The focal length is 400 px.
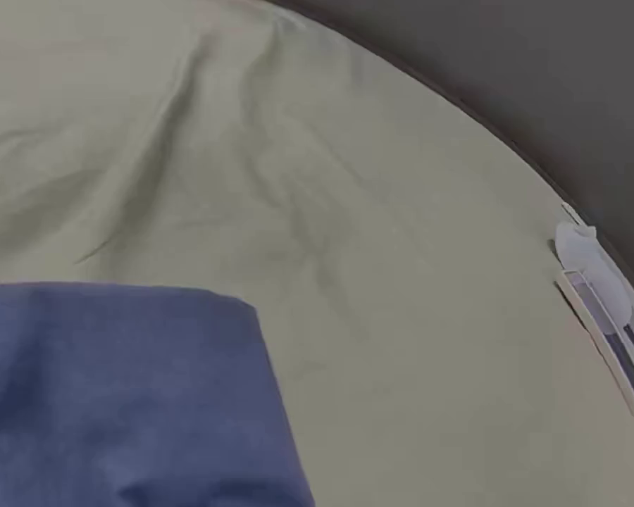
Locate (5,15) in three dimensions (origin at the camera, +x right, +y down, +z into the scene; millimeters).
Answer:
(-415, -400, 417)

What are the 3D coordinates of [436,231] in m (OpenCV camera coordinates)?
(0.091, -0.019, 0.305)

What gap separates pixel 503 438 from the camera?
0.185 meters

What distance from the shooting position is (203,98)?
1.037ft

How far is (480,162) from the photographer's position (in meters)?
0.527

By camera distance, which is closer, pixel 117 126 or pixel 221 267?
pixel 221 267

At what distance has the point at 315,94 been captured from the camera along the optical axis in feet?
1.420

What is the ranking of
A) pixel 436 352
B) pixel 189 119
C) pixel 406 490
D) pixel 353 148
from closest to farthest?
pixel 406 490
pixel 436 352
pixel 189 119
pixel 353 148

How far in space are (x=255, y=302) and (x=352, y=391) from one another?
57 mm

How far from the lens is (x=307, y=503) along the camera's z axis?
0.086 meters

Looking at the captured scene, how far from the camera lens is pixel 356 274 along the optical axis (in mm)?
220

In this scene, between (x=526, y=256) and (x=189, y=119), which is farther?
(x=526, y=256)

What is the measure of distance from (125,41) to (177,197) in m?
0.321

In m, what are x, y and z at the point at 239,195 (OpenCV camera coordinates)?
(-0.043, -0.034, 0.229)

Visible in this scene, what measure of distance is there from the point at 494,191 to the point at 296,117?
0.251 meters

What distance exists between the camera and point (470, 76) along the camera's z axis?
757 mm

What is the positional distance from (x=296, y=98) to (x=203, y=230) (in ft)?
0.836

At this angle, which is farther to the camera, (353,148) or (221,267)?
(353,148)

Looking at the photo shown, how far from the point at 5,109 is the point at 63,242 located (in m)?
0.162

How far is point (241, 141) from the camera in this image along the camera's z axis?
0.918 ft

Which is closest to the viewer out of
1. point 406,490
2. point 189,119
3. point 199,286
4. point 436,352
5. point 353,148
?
point 406,490

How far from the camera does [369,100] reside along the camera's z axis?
0.508 meters

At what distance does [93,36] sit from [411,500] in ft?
1.712
